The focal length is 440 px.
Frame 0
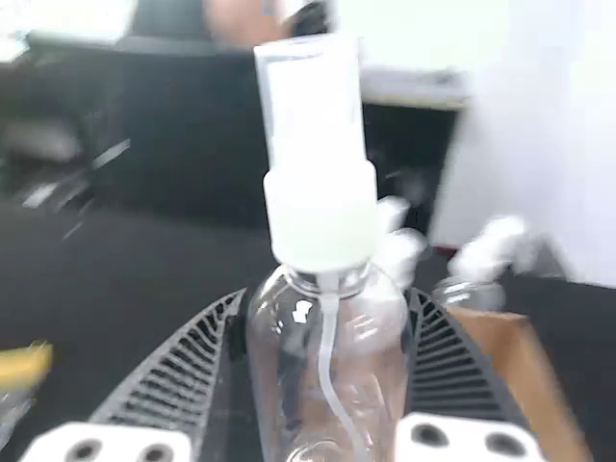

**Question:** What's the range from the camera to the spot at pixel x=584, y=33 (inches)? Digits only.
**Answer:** 36.6

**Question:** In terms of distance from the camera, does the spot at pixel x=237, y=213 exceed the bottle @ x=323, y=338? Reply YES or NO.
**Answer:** YES

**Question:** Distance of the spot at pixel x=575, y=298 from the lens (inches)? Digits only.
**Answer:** 16.7

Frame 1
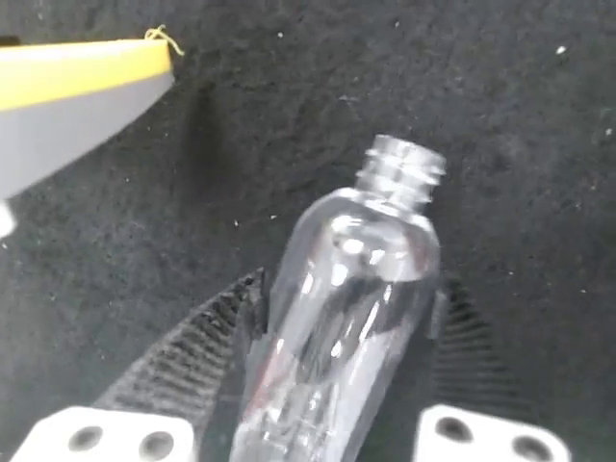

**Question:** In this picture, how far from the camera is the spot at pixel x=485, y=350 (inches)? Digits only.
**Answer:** 3.8

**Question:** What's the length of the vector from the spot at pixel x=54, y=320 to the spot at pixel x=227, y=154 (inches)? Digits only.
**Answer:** 3.7

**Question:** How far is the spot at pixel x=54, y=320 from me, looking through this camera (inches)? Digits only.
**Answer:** 6.6

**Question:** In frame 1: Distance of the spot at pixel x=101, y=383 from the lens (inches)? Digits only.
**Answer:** 6.7

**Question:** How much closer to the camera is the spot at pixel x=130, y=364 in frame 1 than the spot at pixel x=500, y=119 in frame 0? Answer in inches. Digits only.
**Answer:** 44.6

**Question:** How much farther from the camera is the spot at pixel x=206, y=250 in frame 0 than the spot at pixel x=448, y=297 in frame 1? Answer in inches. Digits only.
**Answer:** 14.8

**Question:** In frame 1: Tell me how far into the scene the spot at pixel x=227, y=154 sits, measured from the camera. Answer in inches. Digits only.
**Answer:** 5.7

